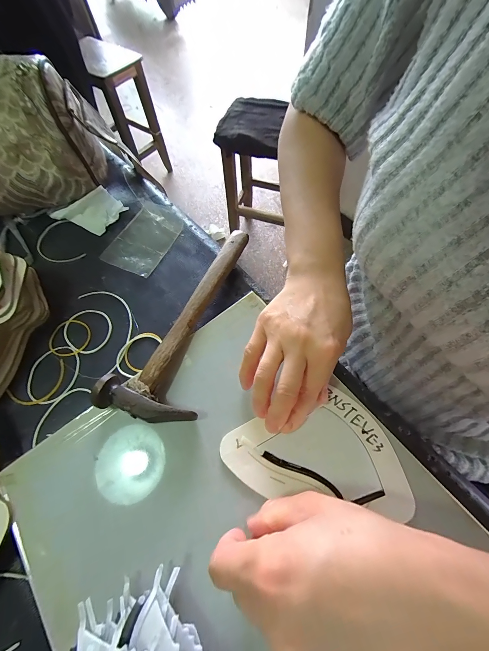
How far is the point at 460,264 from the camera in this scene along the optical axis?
14.5 centimetres

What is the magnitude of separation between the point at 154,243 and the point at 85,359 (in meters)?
0.17

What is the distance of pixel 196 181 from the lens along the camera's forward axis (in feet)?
5.02

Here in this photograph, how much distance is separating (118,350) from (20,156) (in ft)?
0.83

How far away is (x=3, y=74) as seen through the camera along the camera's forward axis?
0.28m

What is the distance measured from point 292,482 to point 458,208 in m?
0.22

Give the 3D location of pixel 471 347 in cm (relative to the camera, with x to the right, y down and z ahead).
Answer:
(12.6, 1.2, 14.8)

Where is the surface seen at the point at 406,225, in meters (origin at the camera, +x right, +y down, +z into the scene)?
(0.097, -0.060, 0.159)

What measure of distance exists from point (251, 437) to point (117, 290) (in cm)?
23.6

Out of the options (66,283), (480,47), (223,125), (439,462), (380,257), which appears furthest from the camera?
(223,125)

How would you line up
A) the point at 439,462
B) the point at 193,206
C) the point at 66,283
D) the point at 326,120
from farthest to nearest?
the point at 193,206
the point at 66,283
the point at 326,120
the point at 439,462

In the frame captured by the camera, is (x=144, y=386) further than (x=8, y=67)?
No

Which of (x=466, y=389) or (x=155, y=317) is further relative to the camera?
(x=155, y=317)

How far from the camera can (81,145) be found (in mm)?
316

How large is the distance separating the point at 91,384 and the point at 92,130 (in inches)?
12.10

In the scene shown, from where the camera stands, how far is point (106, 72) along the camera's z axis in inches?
44.06

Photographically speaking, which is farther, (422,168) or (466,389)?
(466,389)

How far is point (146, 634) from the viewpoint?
160 mm

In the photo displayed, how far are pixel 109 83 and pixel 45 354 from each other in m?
1.39

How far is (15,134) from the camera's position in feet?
0.97

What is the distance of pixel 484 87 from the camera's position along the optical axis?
0.399ft

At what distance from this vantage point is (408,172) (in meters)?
0.15

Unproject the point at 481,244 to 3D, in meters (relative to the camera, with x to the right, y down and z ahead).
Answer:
(0.122, -0.042, 0.137)
